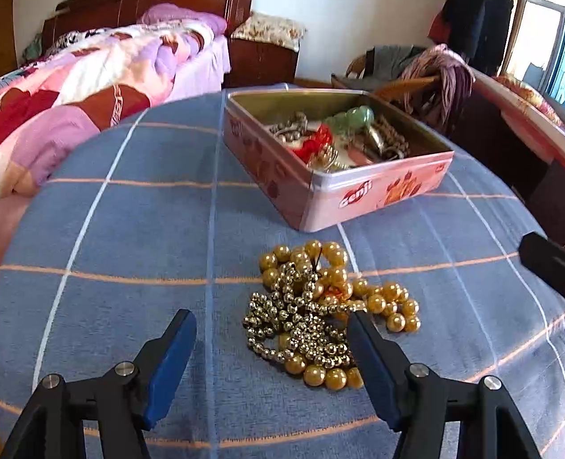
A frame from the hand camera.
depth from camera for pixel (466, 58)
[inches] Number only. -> 55.4
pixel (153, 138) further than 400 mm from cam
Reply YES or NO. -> NO
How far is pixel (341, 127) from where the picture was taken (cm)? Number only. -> 25.3
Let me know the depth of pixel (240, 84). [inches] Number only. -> 75.6
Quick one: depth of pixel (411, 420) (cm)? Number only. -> 5.1
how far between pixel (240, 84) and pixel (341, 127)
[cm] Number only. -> 200.1
